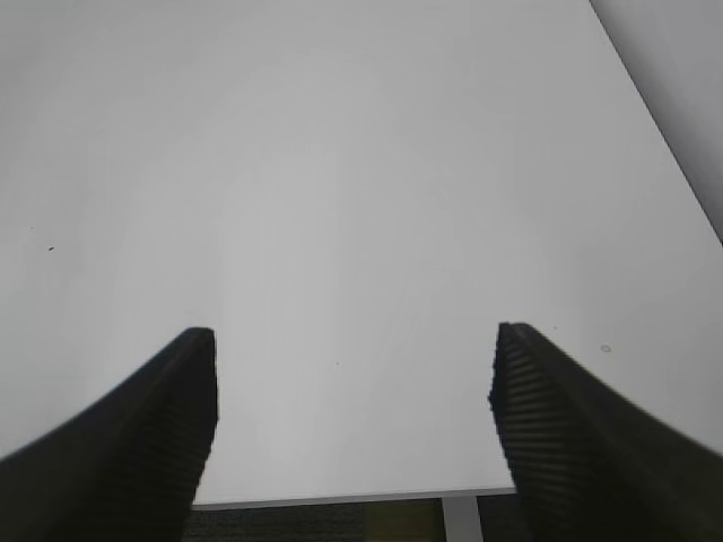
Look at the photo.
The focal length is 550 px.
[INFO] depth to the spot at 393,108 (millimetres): 521
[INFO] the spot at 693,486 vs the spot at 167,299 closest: spot at 693,486
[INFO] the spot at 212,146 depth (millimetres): 487
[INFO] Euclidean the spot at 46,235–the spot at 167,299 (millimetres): 117
